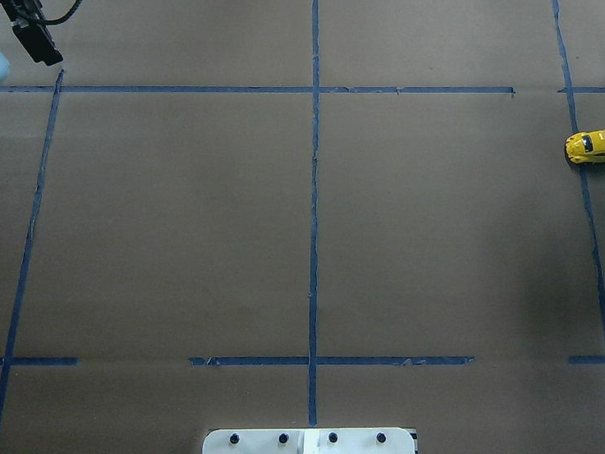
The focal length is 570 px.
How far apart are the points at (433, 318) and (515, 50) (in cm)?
44.8
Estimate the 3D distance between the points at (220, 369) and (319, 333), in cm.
13.8
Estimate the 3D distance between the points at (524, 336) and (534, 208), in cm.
18.0
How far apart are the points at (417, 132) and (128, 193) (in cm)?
43.6
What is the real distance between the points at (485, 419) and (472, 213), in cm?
27.0
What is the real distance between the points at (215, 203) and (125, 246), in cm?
13.8
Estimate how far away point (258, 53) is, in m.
0.92
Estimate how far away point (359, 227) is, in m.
0.82
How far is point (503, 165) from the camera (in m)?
0.86
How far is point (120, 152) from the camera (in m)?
0.86
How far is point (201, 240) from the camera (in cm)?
81.2
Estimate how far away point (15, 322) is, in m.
0.77
